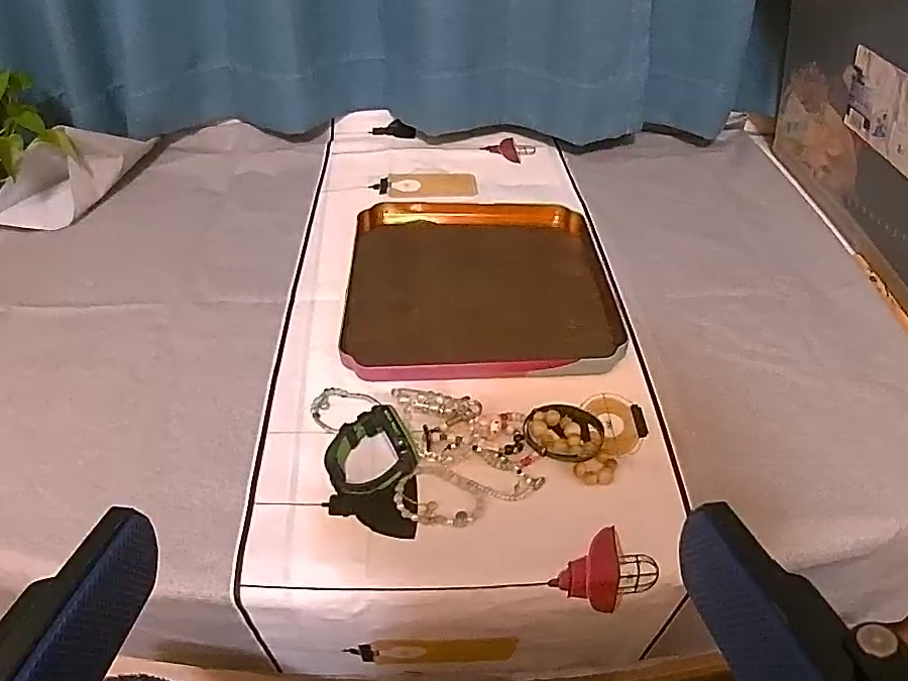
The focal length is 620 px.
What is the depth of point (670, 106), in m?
0.794
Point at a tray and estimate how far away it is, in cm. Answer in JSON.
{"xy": [457, 289], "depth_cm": 60.8}
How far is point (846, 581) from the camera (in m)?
0.400
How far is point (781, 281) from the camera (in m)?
0.596
